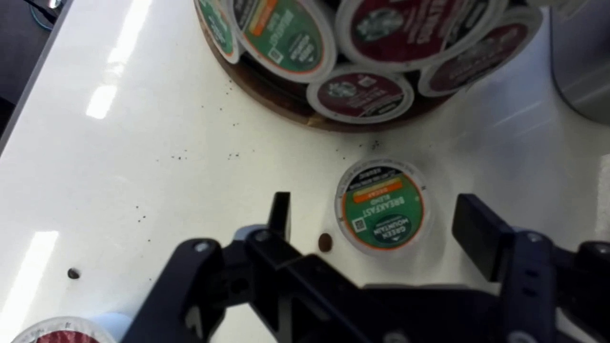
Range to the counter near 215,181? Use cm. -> Estimated at 20.4 centimeters.
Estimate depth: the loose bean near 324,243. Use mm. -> It's roughly 203 millimeters from the lens.
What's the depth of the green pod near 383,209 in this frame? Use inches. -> 6.6 inches.
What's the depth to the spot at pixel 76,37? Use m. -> The depth is 0.213 meters.
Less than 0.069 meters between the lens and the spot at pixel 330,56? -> no
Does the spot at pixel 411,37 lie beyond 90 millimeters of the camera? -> yes
